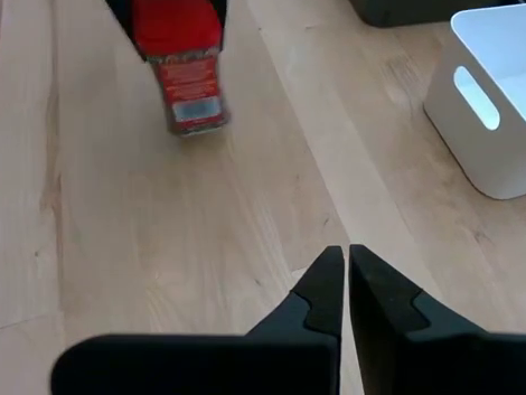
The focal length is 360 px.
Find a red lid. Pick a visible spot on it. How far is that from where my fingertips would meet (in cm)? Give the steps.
Where the fingertips would meet: pixel (343, 257), depth ≈ 10.9 cm
Red lid: pixel (178, 27), depth ≈ 21.7 cm
Ahead = object depth - fingertip depth = 21.7 - 10.9 = 10.8 cm
Right of the fingertips ≈ -8.9 cm
Down from the fingertips ≈ -12.0 cm
Distance = √(ahead² + right² + down²) = √(10.8² + (-8.9)² + (-12.0)²) = 18.4 cm
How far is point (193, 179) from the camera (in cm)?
27.6
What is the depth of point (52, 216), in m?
0.249
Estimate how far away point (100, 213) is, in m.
0.254
